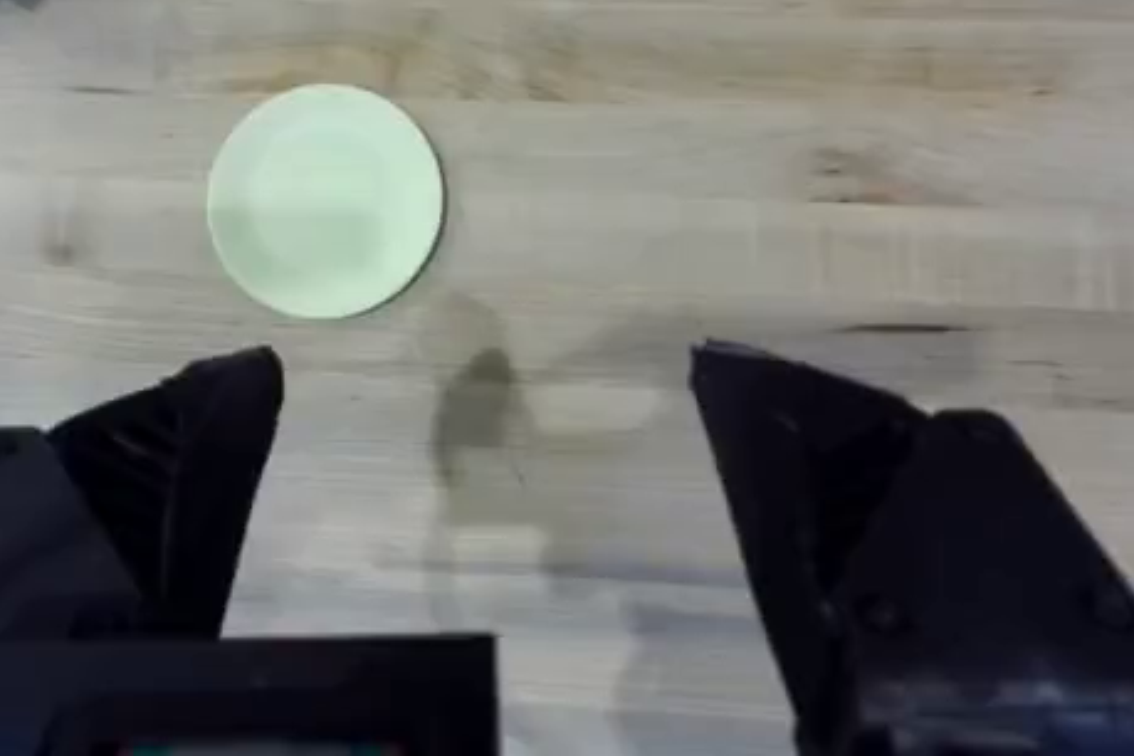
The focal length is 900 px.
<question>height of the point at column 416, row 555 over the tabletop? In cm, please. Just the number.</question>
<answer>0.0</answer>
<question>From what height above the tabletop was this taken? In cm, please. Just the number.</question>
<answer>42.7</answer>
